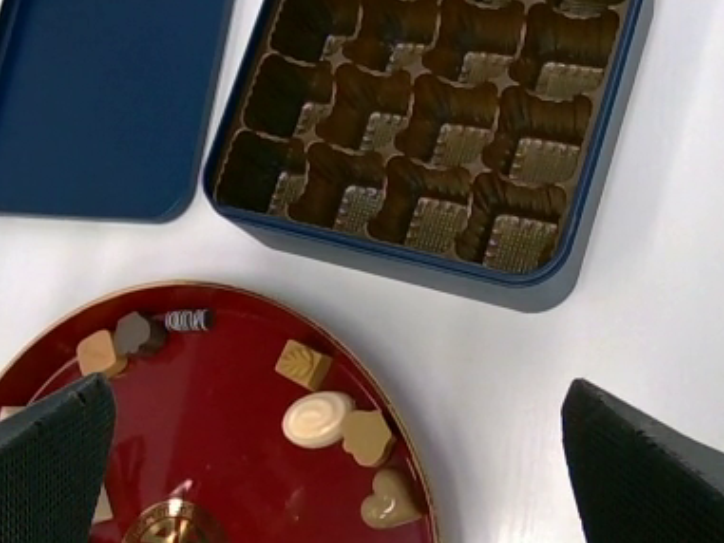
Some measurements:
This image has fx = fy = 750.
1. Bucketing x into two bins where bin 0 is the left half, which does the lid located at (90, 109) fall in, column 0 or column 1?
column 0
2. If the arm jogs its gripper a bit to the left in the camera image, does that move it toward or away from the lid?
toward
